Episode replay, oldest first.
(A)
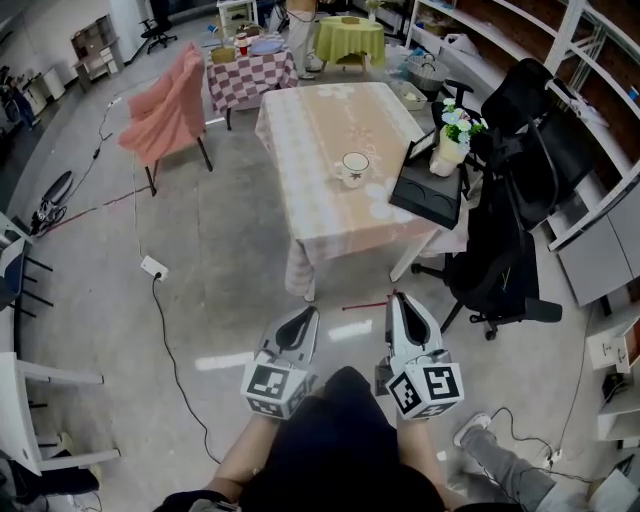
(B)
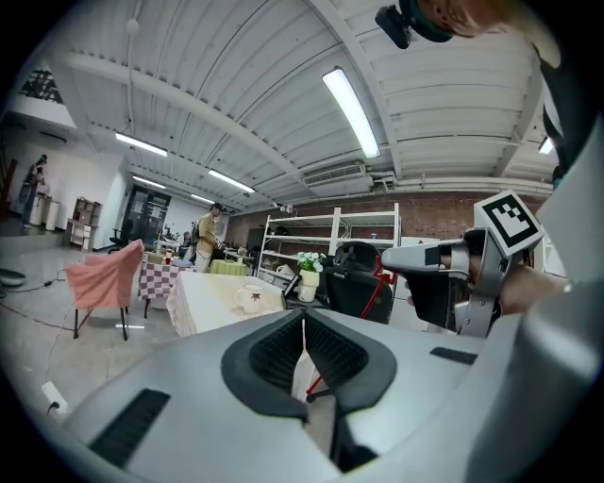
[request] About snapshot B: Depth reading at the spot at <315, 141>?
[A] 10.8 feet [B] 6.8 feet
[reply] B
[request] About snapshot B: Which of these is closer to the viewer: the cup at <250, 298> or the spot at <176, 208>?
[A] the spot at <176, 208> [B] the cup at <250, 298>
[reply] B
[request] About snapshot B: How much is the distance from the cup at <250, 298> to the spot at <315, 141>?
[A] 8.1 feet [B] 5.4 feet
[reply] A
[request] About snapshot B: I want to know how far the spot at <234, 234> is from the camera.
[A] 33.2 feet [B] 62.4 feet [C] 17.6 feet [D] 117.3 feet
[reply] C
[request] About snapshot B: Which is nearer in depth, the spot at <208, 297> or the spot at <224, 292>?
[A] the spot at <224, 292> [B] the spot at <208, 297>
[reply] B
